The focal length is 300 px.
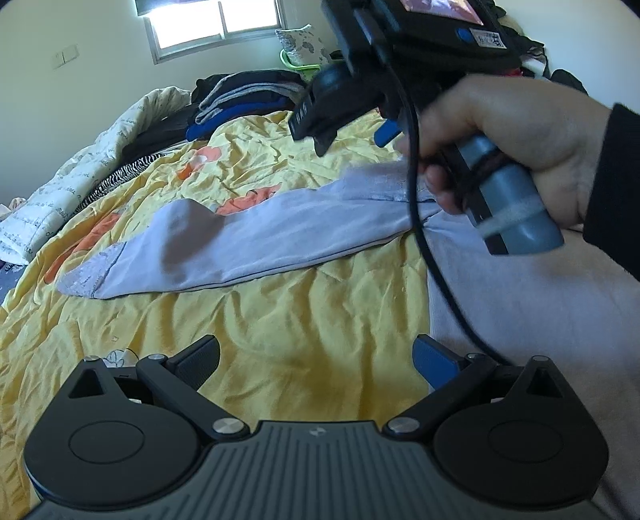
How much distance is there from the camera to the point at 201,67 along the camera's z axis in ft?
5.16

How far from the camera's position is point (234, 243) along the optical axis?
25.9cm

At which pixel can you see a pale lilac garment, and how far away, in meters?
(260, 239), 0.255 meters

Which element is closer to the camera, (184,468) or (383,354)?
(184,468)

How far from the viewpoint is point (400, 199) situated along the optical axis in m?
0.26

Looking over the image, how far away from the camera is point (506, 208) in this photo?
0.12 meters

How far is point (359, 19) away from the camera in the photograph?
0.11 metres

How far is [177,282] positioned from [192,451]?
19.8cm

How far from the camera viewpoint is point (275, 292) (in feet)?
0.69

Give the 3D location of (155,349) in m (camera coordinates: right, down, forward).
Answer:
(-0.112, 0.058, 0.181)

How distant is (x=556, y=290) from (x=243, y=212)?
0.29 metres

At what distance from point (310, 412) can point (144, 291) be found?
173mm

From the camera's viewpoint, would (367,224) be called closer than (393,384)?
No

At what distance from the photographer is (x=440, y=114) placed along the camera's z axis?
0.411 ft

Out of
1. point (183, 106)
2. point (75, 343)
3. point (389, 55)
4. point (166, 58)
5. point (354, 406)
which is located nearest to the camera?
point (389, 55)

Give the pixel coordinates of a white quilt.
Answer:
[60,192]

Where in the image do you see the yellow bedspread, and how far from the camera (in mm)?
[300,320], 186 mm

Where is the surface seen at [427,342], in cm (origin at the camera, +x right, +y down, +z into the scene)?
(4.8, 3.3, 12.1)

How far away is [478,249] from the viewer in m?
0.20
